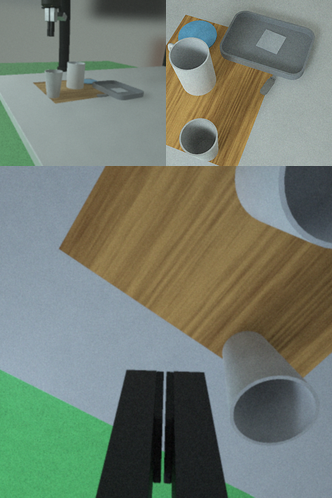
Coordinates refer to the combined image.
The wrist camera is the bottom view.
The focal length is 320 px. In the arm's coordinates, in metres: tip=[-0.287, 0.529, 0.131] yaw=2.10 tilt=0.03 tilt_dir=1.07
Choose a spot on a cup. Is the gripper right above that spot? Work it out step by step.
Cup: pixel (267, 400)
Spot straight below the gripper: (164, 252)
Gap right in the picture ≈ 0.099 m
Gap up in the picture ≈ -0.128 m
Picture right, in the arm's axes = (cos(yaw), sin(yaw)) = (cos(2.10), sin(2.10)) = (-0.505, 0.863)
Picture up, in the arm's axes = (-sin(yaw), cos(yaw)) = (-0.863, -0.505)
Move = gap right × picture right + gap up × picture up = 0.099 × (-0.505, 0.863) + (-0.128) × (-0.863, -0.505) = (0.060, 0.150) m
Goal = tip + move = (-0.287, 0.529) + (0.060, 0.150) = (-0.227, 0.679) m
Distance to move = √(0.060² + 0.150²) = 0.162 m
Lined up (within 0.02 m)? 0.162 ≥ 0.02, so no
